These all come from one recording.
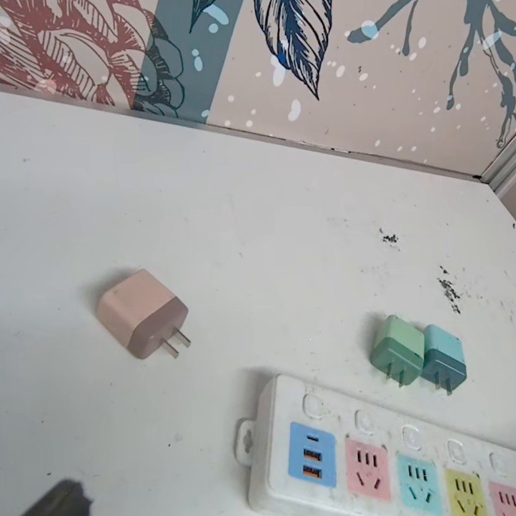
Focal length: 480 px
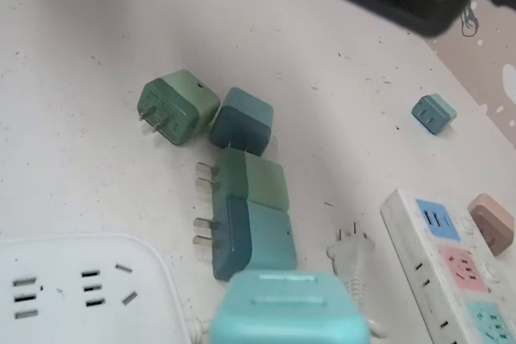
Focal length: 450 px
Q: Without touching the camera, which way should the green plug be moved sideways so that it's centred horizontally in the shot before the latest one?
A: left
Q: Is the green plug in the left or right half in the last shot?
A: left
